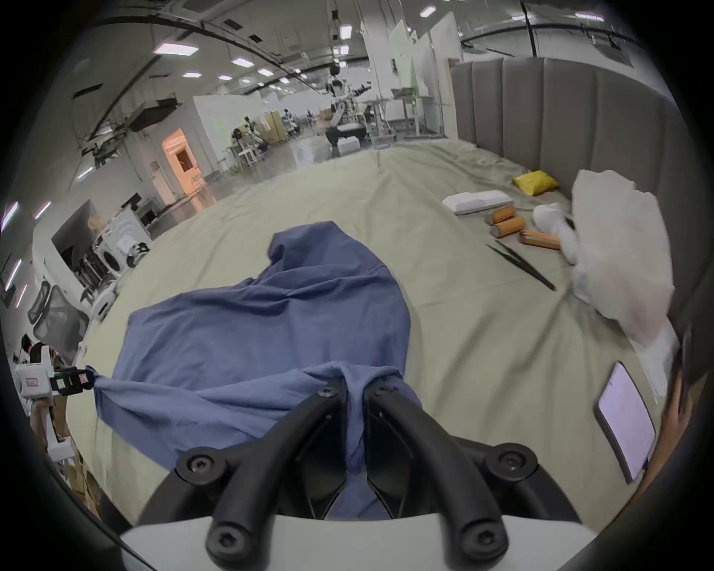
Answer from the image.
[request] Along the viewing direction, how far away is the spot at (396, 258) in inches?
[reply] The spot at (396, 258) is at a depth of 11.3 inches.
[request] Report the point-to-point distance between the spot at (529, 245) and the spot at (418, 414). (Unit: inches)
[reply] From the spot at (529, 245) to the spot at (418, 414) it is 12.7 inches.
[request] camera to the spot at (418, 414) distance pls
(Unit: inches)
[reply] Along the camera's viewing axis, the spot at (418, 414) is 2.7 inches out.
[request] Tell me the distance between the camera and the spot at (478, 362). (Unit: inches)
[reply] Seen from the camera, the spot at (478, 362) lies at a depth of 6.7 inches.
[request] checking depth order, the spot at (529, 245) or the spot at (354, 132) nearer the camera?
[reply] Of the spot at (529, 245) and the spot at (354, 132), the one in front from the camera's view is the spot at (529, 245).
